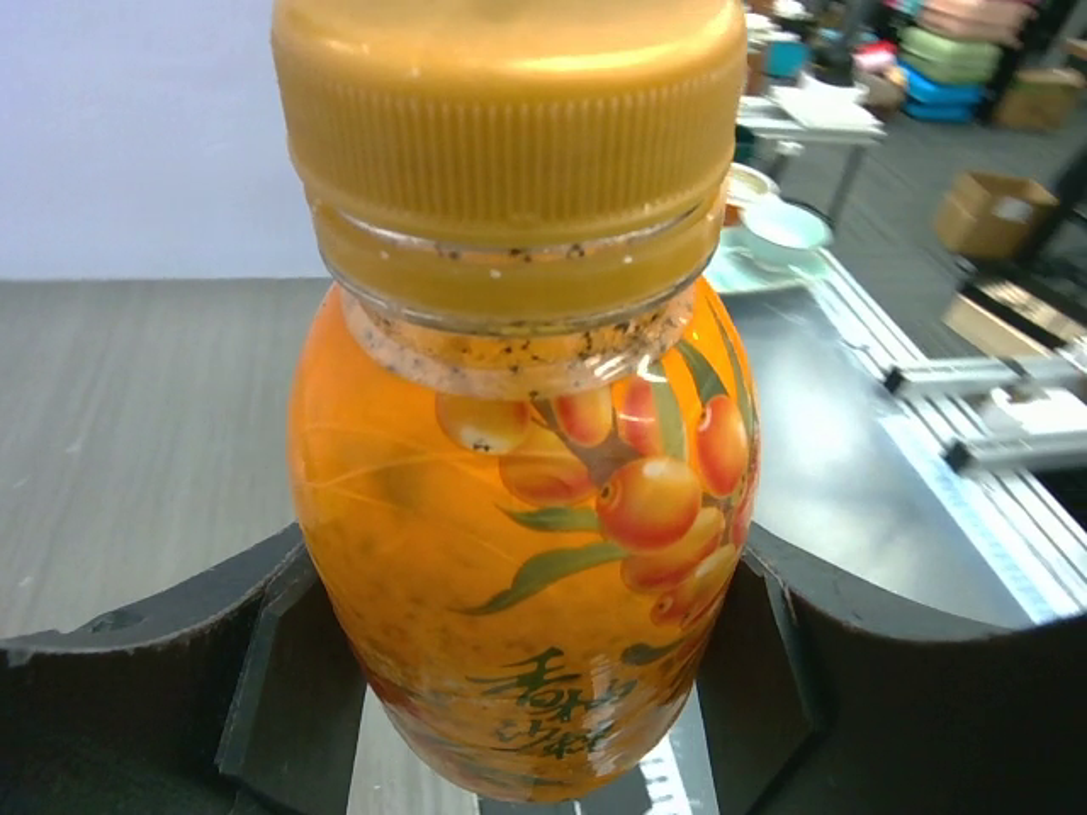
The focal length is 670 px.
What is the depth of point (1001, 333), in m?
2.17
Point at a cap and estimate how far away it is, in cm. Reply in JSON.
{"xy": [459, 123], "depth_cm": 5.2}
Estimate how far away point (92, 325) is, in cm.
65.2
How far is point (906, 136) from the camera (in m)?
3.76
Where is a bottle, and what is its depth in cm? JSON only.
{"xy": [522, 423], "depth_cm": 7.0}
